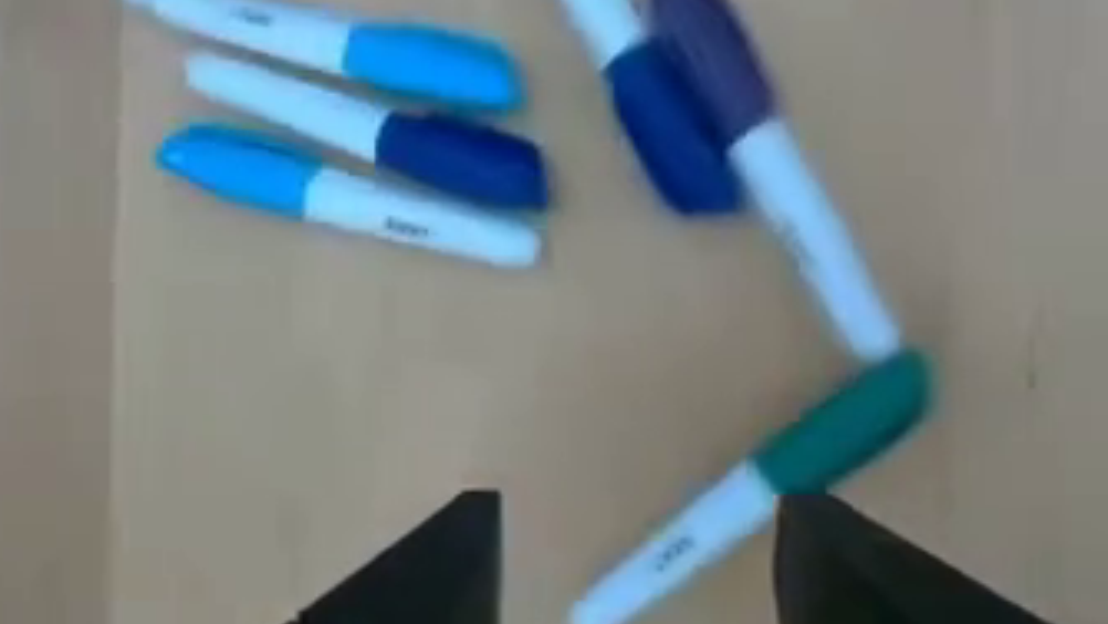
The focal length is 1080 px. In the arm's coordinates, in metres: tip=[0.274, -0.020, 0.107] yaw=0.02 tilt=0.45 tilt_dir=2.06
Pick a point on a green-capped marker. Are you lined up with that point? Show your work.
Green-capped marker: pixel (751, 489)
Going straight down, the gripper lands at: (714, 480)
Gap right in the image ~ 0.007 m
Gap up in the image ~ -0.002 m
Image right, in the arm's axes = (cos(yaw), sin(yaw)) = (cos(0.02), sin(0.02)) = (1.000, 0.020)
Image up, in the arm's axes = (-sin(yaw), cos(yaw)) = (-0.020, 1.000)
Move = gap right * image right + gap up * image up = 0.007 * (1.000, 0.020) + (-0.002) * (-0.020, 1.000) = (0.007, -0.002) m
New position = tip + move = (0.274, -0.020) + (0.007, -0.002) = (0.281, -0.022) m
Distance to move = sqrt(0.007**2 + (-0.002)**2) = 0.007 m
Lined up (within 0.02 m)? 0.007 < 0.02, so yes
